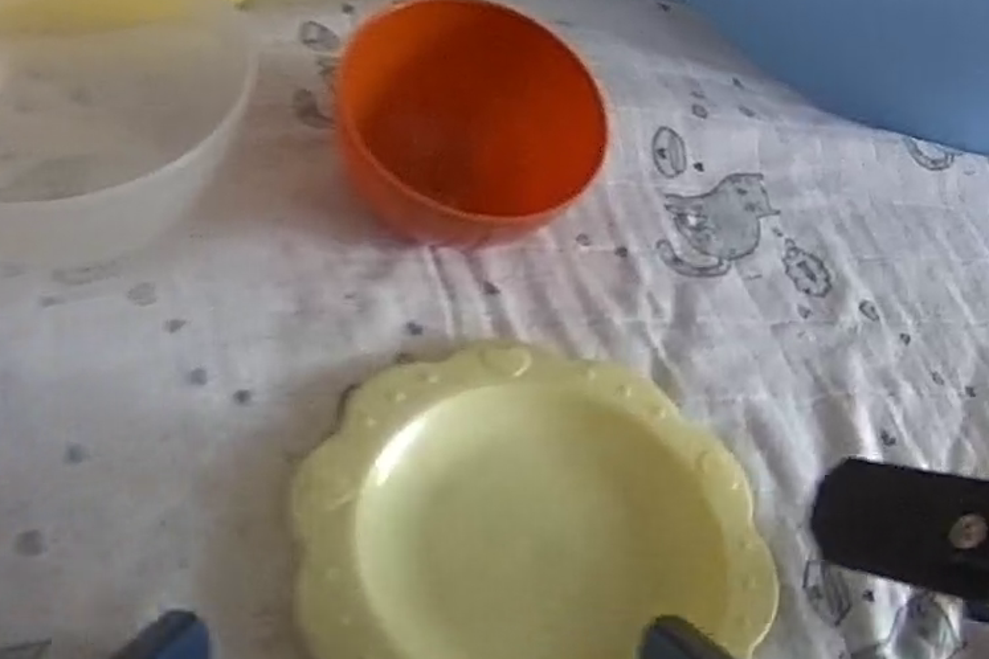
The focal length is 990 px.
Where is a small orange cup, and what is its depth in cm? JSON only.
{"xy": [474, 126], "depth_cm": 24.3}
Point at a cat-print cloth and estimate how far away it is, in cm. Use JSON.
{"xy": [826, 286], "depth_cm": 25.2}
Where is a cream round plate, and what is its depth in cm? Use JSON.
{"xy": [503, 514], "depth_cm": 19.8}
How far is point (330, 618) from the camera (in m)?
0.174
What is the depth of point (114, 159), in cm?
23.8
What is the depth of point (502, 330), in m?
0.226
